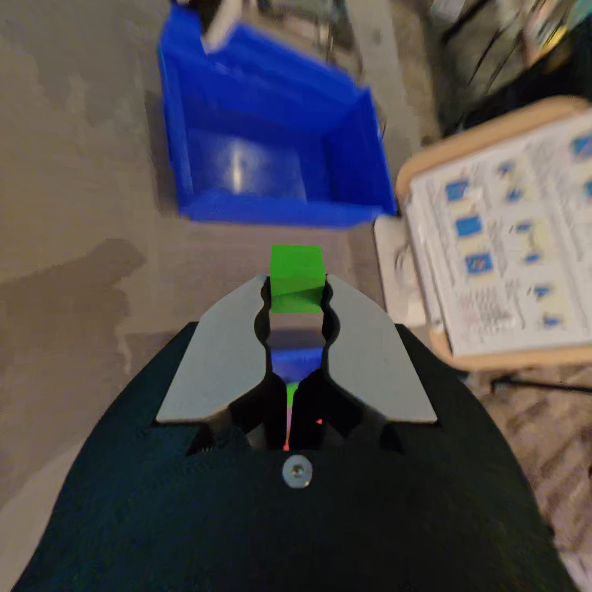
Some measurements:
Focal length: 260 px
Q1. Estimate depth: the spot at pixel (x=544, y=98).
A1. 1.422 m.

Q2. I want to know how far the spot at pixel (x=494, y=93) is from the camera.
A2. 1.657 m.

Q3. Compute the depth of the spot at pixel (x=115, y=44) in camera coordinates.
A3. 0.314 m.

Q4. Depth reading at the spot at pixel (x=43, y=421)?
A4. 0.231 m.

